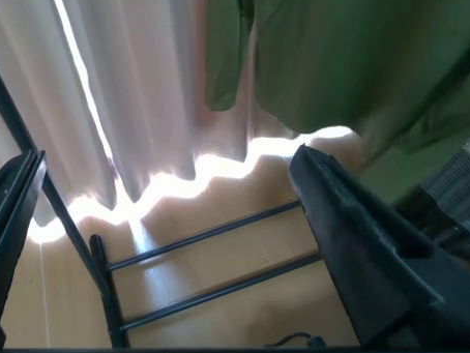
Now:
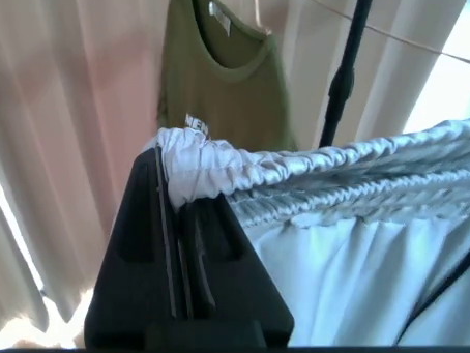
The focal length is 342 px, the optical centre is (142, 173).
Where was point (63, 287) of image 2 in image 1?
[133, 164]
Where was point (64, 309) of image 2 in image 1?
[133, 187]
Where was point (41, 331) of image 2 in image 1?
[109, 209]
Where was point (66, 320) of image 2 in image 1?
[134, 200]
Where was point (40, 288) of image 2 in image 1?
[111, 162]
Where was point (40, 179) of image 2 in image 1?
[114, 16]
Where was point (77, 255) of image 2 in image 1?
[148, 126]
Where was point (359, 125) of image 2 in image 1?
out of view
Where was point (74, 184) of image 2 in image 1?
[152, 25]
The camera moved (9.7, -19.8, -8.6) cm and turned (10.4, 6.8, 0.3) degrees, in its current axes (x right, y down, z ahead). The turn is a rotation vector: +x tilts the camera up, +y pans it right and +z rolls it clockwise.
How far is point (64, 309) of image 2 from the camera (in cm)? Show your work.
In image 1: (133, 187)
Lens distortion: small
Corrected for the turn = (133, 187) rotated by (-10.4, -6.8, -0.3) degrees = (91, 251)
Parallax in y = 251 - 309 = -58 px
Pixels from centre = 251 - 173 = 78 px
Depth = (focal length × move down - pixels from centre × move ahead) / parallax = (342 × (-19.8) - 78 × (-8.6)) / (-58) = (-6771.6 - (-670.8)) / (-58) = -6100.8 / (-58) = 105.2 cm
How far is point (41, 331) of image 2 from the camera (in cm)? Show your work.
In image 1: (109, 209)
Lens distortion: small
Corrected for the turn = (109, 209) rotated by (-10.4, -6.8, -0.3) degrees = (66, 275)
Parallax in y = 275 - 331 = -56 px
Pixels from centre = 275 - 173 = 102 px
Depth = (focal length × move down - pixels from centre × move ahead) / parallax = (342 × (-19.8) - 102 × (-8.6)) / (-56) = (-6771.6 - (-877.2)) / (-56) = -5894.4 / (-56) = 105.3 cm
